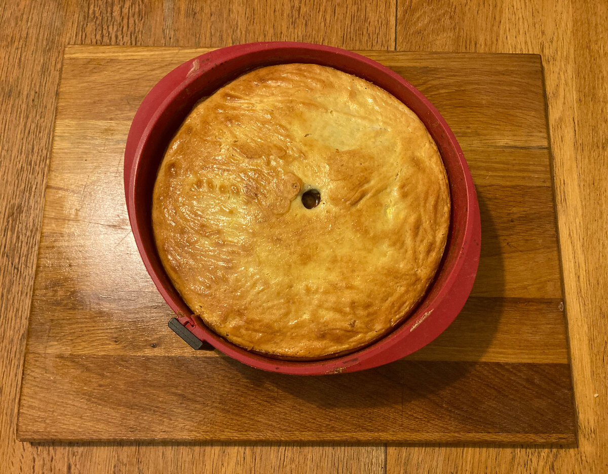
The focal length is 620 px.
Prompt: camera distance: point 508,71 less than the baked pie at pixel 300,212?
Response: No

Prompt: Tell me the distance from the viewpoint to the wooden cutting board at pixel 230,400. Roughly is fine. Use a full sentence.
Response: The estimated depth of the wooden cutting board at pixel 230,400 from the camera is 538 mm.

Prompt: How far away from the viewer does point 517,240 sit? Roughly is fine. Use a full sentence.
Response: The distance from the camera to point 517,240 is 564 mm.

Prompt: Is point 260,28 nearer than 300 mm to the camera or not?
Response: No

Prompt: Quick sanity check: point 539,300 more than 300 mm out from the camera?
Response: Yes

